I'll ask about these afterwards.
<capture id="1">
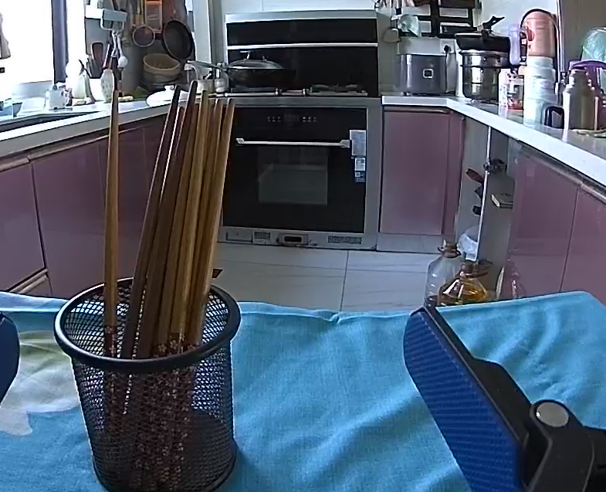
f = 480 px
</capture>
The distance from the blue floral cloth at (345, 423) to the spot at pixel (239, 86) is 2.46 m.
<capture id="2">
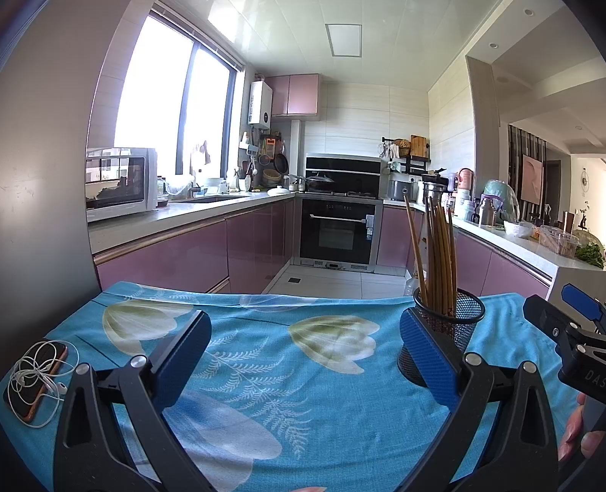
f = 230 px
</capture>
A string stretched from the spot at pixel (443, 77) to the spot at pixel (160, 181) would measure 2.82 m.
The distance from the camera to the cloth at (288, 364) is 0.25 m.
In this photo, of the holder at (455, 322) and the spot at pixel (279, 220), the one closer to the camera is the holder at (455, 322).
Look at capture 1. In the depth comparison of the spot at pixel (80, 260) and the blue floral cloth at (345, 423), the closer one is the blue floral cloth at (345, 423).
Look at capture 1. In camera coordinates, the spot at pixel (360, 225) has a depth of 2.47 m.
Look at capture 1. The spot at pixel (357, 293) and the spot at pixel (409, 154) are 0.74 m apart.
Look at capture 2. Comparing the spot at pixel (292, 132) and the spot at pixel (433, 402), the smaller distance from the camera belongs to the spot at pixel (433, 402).
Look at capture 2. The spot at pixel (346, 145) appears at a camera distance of 2.69 m.
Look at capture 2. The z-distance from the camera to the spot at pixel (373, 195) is 2.58 m.
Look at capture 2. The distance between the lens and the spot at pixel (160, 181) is 1.25 m.
